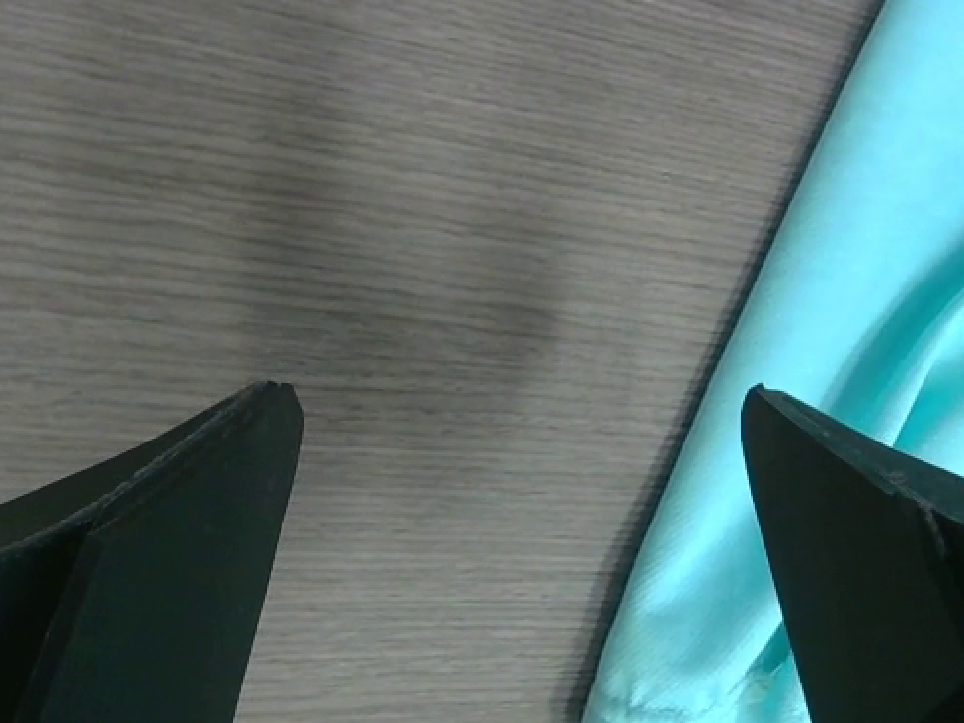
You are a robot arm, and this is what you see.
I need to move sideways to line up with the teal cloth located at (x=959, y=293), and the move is 121 millimeters to the right.
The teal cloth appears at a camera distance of 214 millimeters.
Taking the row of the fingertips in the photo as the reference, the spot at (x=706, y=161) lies above it.
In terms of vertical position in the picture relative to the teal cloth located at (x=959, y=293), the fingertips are further down.
